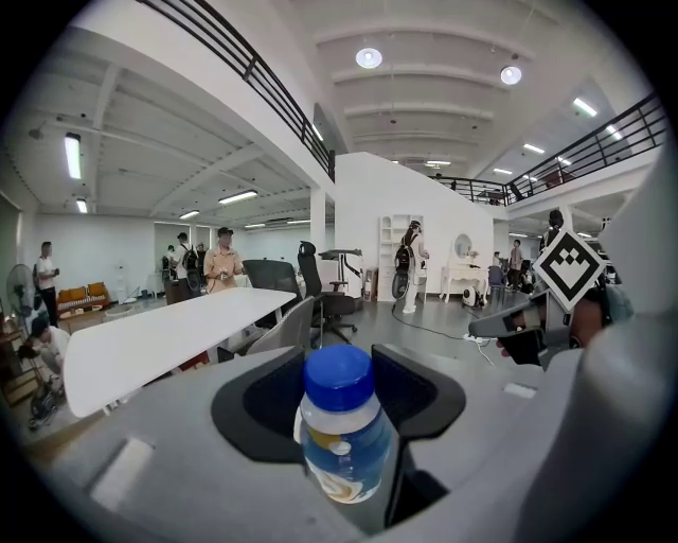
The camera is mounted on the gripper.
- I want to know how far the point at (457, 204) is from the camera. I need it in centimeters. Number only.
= 332.5
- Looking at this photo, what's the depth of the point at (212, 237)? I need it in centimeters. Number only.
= 499.8
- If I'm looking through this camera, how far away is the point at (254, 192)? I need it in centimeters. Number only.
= 296.0
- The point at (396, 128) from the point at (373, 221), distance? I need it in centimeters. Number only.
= 523.1
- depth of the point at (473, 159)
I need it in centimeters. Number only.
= 598.1
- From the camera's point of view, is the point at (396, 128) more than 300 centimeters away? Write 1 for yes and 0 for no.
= 1
